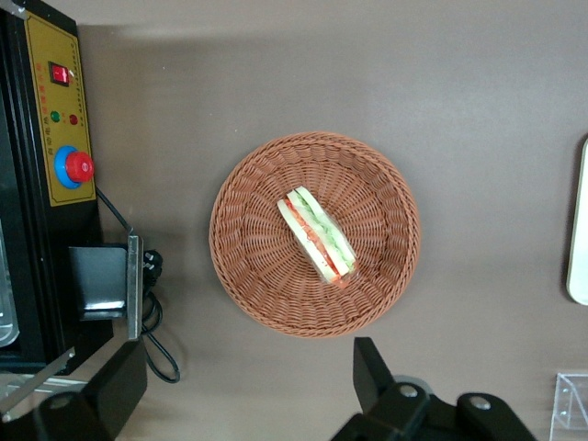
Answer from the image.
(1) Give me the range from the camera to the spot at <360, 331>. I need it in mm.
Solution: 577
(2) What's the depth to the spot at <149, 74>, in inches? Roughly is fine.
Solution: 21
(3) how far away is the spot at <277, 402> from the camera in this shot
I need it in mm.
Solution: 606
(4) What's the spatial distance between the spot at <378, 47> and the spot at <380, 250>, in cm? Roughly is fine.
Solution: 29
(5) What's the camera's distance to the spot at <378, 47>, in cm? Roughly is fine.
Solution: 50
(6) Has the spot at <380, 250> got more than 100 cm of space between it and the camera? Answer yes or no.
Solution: no
